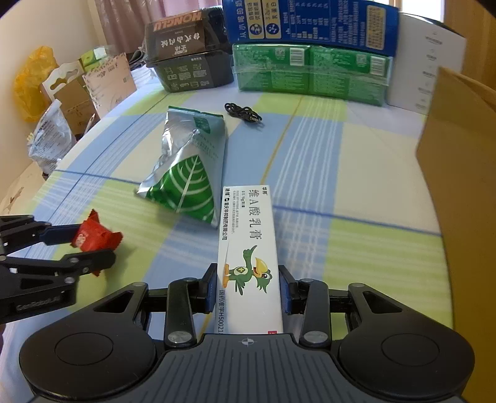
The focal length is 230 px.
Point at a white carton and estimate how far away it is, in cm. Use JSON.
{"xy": [248, 293], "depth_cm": 12.0}
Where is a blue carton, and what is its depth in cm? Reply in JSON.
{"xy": [357, 31], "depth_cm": 23.6}
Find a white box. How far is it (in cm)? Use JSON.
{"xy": [410, 94], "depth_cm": 28.8}
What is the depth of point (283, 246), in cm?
19.1
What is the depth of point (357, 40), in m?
0.25
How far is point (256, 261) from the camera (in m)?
0.13
